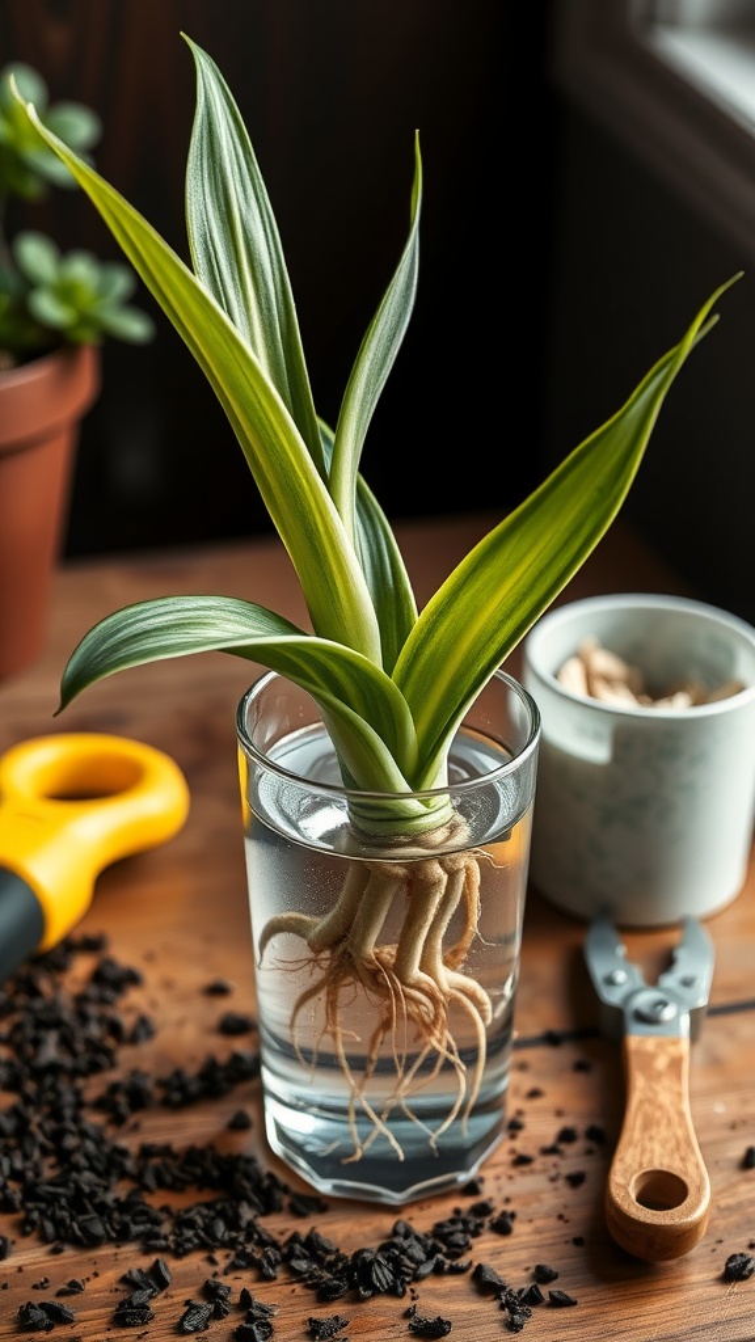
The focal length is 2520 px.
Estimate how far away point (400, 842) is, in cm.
63.8
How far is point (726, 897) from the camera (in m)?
0.80
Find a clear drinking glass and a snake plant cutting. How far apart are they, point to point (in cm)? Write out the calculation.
Clear drinking glass: at (386, 950), depth ≈ 64.9 cm
Snake plant cutting: at (358, 569), depth ≈ 62.2 cm
Difference in the image plane ≈ 9.7 cm
Depth difference = 64.9 - 62.2 = 2.7 cm
Straight-line distance = √(difference in the image plane² + depth difference²) = √(9.7² + 2.7²) = 10.1 cm
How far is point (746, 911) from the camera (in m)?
0.80
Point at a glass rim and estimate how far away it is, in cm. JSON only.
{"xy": [376, 794], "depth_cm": 62.4}
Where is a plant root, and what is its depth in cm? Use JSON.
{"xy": [395, 984], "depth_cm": 65.2}
